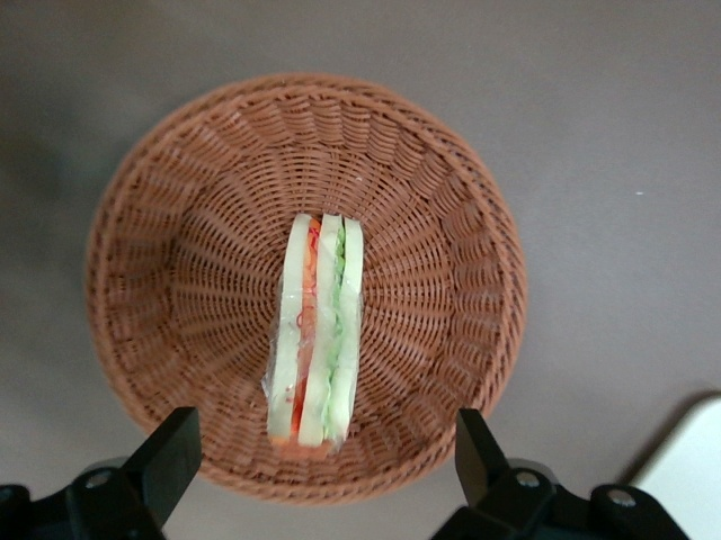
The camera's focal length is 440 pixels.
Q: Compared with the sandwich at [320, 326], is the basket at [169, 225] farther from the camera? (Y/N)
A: Y.
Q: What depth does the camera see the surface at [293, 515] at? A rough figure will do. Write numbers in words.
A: Thirty-seven centimetres.
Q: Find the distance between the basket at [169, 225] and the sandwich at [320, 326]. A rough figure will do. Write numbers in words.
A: Fifteen centimetres.
